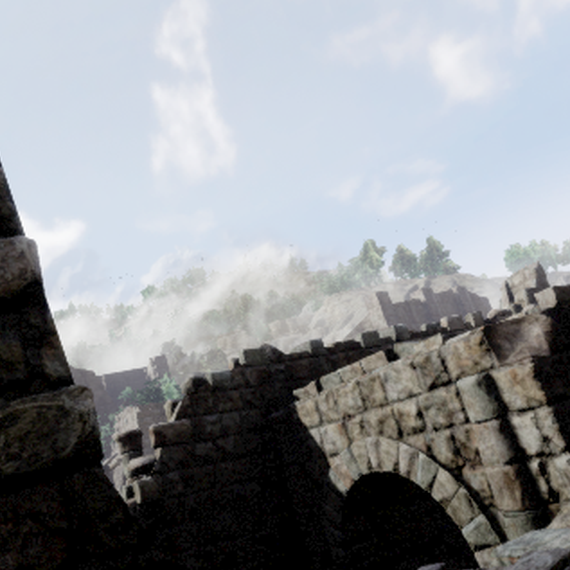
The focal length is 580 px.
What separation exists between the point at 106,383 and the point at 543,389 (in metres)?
58.0

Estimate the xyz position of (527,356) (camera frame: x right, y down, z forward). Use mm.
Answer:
(2621, 804, 6493)

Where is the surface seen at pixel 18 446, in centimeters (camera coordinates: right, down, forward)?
(-140, 85, 288)

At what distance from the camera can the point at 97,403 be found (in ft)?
164

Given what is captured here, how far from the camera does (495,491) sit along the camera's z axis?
263 inches

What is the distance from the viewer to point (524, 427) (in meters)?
6.51

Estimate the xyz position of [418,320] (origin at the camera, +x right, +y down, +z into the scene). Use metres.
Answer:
(9.91, 2.84, 44.43)

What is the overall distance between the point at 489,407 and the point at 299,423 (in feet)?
13.6

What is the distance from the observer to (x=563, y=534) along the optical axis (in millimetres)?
4850

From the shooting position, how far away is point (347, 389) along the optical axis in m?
8.96

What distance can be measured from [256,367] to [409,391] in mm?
3889

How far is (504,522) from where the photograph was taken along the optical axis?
6.81 meters

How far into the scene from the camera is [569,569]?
216 cm

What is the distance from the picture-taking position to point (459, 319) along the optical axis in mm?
14782

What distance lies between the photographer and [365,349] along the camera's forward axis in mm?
12724

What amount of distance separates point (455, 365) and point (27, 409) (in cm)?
548
